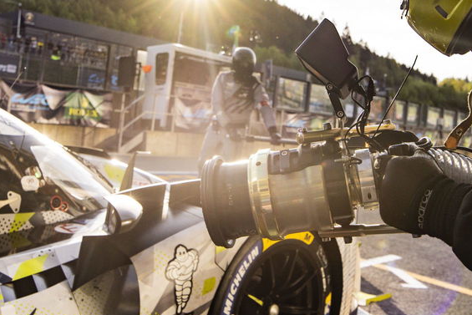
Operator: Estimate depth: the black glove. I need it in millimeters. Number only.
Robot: 801
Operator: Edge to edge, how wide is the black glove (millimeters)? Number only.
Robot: 97
